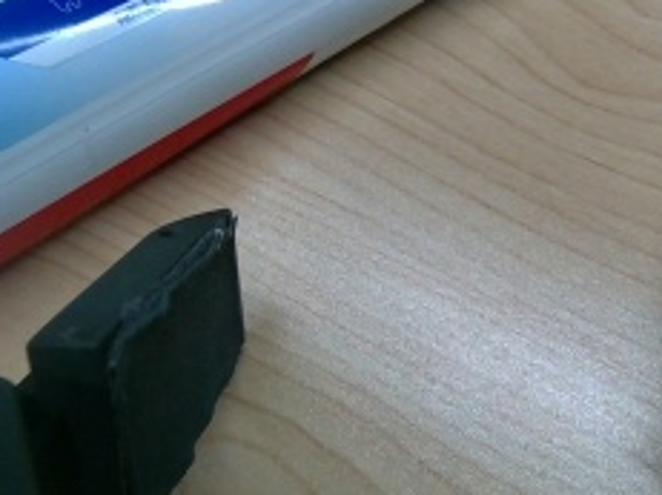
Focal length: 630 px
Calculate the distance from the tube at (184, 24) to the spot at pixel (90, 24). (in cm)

Approximately 1.4 centimeters.

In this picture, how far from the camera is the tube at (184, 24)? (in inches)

I'd say 4.2 inches.

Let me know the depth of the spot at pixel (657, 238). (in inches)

It's about 4.1 inches away.

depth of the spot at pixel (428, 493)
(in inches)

Roughly 3.7 inches from the viewpoint.

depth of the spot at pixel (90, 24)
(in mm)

Roughly 103 millimeters from the viewpoint.

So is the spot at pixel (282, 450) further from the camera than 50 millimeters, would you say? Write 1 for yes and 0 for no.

1

